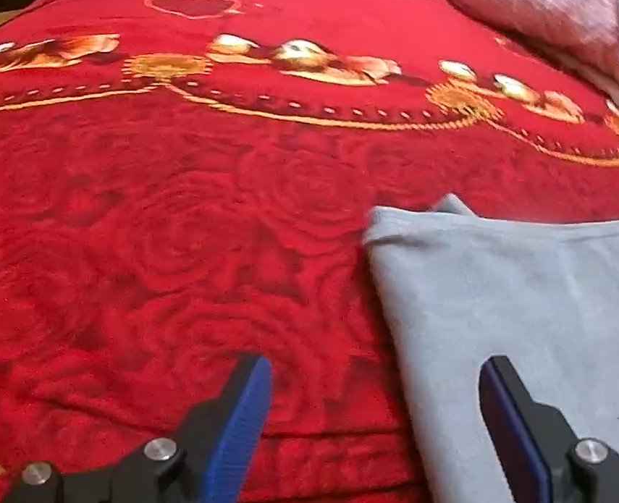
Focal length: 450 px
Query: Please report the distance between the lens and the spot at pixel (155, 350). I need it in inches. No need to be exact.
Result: 8
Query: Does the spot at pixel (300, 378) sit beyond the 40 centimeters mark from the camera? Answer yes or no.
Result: No
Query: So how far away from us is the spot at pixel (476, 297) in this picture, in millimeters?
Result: 217
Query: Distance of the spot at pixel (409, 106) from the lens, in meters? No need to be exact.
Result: 0.39
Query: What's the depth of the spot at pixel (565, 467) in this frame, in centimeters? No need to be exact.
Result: 7
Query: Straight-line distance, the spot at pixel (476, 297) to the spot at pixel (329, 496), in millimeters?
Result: 123
